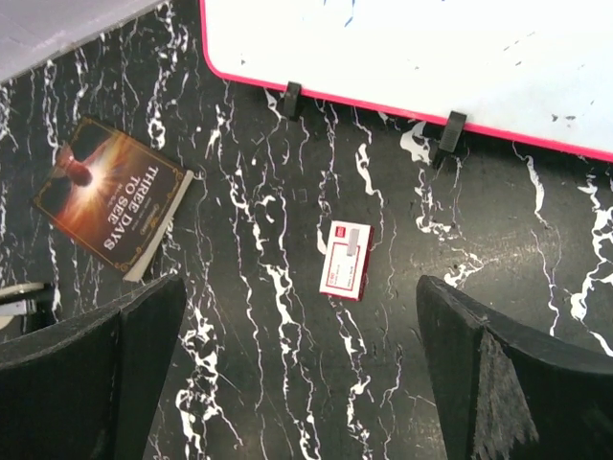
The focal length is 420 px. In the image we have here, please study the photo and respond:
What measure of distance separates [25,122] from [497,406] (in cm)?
73.4

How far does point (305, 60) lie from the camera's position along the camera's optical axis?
1.257 feet

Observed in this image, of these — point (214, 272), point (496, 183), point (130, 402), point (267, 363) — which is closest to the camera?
point (130, 402)

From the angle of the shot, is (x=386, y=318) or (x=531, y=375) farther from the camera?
(x=386, y=318)

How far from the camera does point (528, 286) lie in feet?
1.10

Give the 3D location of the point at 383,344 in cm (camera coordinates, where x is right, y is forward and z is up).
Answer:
(7.0, 37.3, -10.4)

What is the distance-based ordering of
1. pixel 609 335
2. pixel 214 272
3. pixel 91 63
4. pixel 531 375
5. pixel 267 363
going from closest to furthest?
pixel 531 375, pixel 609 335, pixel 267 363, pixel 214 272, pixel 91 63

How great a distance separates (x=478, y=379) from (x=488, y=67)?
278 mm

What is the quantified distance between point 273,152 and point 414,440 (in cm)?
30.9

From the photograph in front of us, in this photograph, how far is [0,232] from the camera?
1.992 feet

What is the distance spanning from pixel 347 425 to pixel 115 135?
1.440 ft

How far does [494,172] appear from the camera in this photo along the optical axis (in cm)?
35.8

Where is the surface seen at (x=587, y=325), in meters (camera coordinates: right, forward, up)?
(0.220, 0.314, -0.075)

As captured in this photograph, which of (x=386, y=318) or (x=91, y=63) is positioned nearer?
(x=386, y=318)

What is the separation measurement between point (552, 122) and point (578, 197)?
0.08m

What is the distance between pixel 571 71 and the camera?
276mm

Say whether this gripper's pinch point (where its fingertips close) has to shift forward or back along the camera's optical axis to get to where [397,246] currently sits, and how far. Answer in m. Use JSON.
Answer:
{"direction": "forward", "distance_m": 0.233}

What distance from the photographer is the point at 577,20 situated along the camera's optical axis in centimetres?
26.4

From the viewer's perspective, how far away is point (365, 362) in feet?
1.24

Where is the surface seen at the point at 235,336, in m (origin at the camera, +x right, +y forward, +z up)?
(-0.074, 0.433, -0.111)

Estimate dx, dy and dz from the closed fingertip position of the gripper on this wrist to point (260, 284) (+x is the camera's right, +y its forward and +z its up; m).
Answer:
(-0.045, 0.282, -0.037)

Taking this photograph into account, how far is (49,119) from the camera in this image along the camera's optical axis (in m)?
0.60

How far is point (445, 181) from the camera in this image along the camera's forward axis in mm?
374

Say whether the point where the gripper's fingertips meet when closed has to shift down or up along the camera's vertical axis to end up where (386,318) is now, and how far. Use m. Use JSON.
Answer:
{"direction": "down", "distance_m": 0.062}

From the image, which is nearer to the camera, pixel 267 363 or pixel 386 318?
pixel 386 318

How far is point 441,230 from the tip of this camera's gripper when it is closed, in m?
0.25

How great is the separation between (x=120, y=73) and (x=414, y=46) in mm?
415
